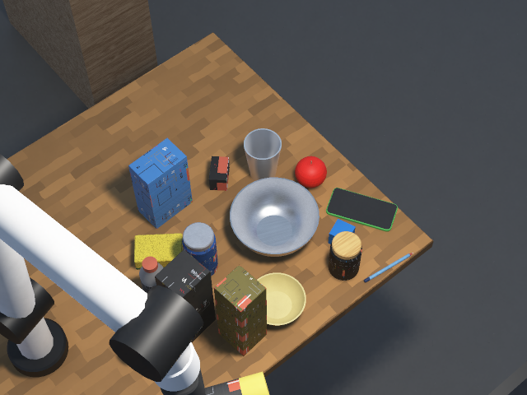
The 3D distance between the jar at pixel 345,256 and the sponge at pixel 157,248 comes to 0.39 metres.
Relative to the camera, pixel 364,216 sits at a depth of 2.10 metres.
A string stretched from pixel 385,294 to the phone at pixel 361,209 would measure 0.98 metres.
The range from the camera to the box at pixel 161,183 is 1.98 metres.
The jar at pixel 345,256 sits 1.94 metres from the camera.
Between pixel 385,294 and the sponge at pixel 157,248, the one closer to the camera is the sponge at pixel 157,248.
